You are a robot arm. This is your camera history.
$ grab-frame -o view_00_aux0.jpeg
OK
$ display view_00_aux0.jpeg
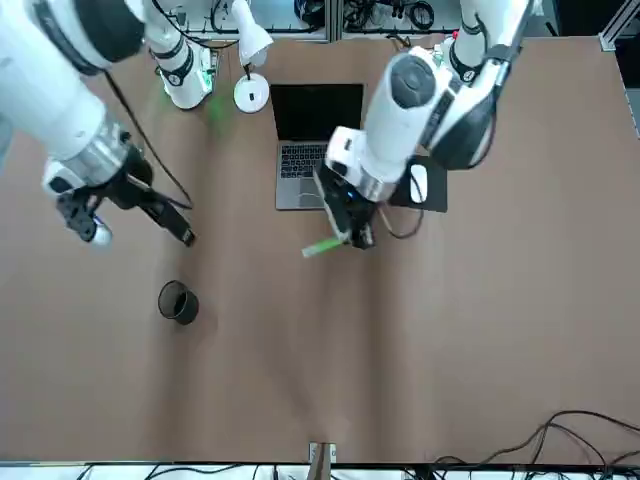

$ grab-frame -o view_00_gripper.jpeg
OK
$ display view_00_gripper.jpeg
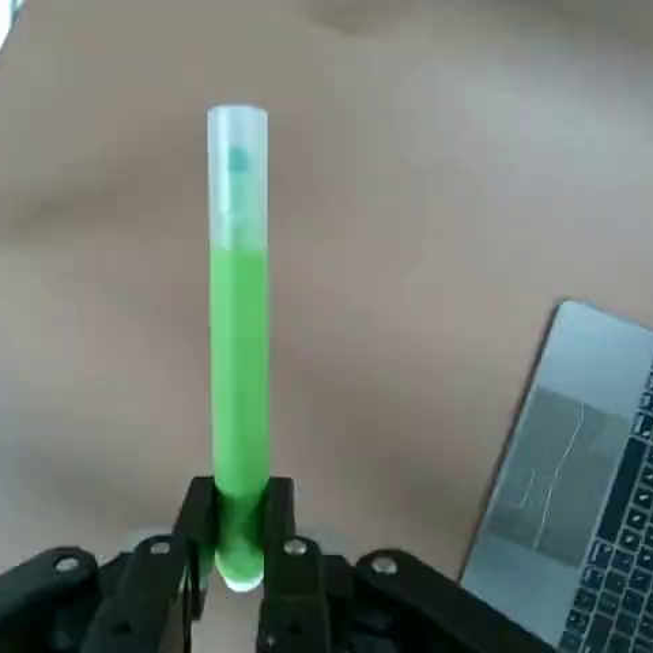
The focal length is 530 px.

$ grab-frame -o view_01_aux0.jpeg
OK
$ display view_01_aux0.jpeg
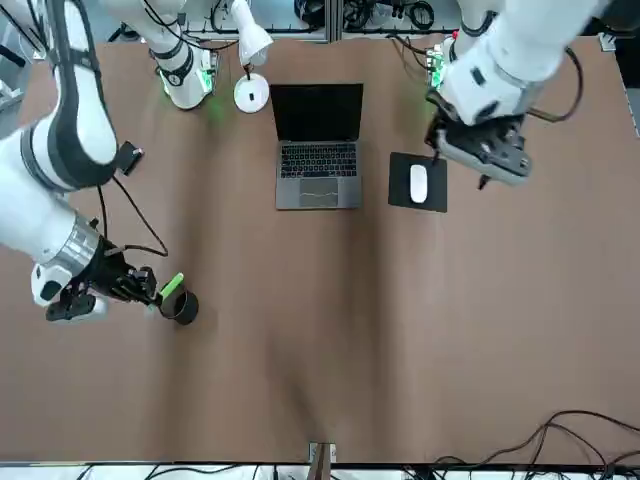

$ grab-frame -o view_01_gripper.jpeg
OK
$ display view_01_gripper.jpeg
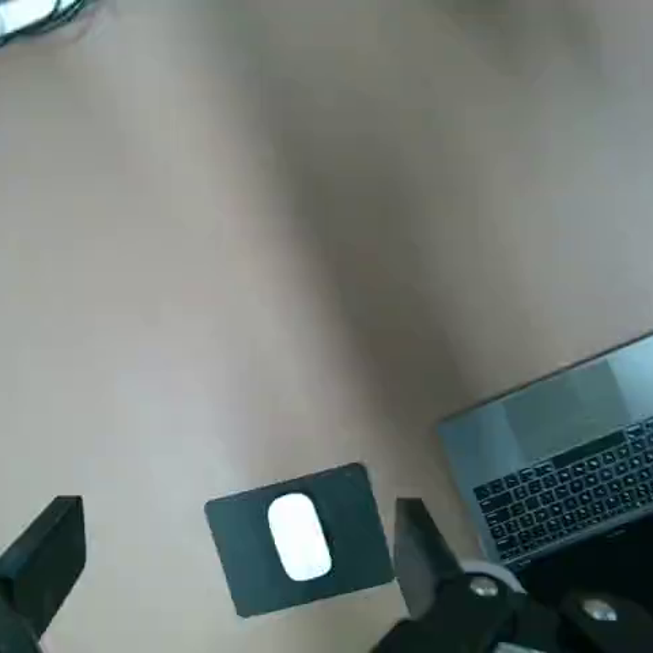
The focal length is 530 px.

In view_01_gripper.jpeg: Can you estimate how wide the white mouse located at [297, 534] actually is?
My estimate is 6.0 centimeters.
